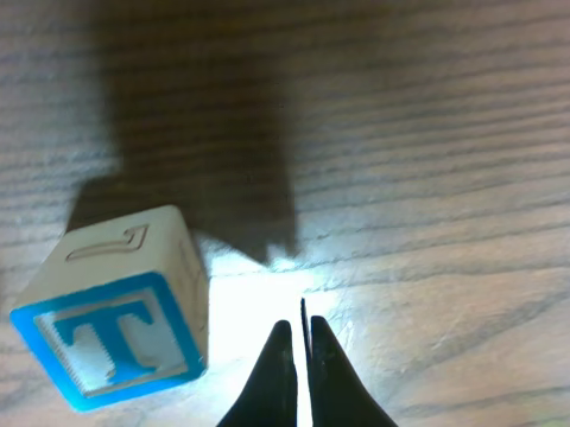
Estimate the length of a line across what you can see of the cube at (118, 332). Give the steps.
Real size ≈ 4.1 cm
Edges: (88, 226), (137, 395)
Size in pixels = √((137 − 88)² + (395 − 226)²) = 176 px
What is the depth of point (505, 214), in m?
0.117
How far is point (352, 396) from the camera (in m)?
0.061
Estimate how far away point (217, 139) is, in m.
0.093
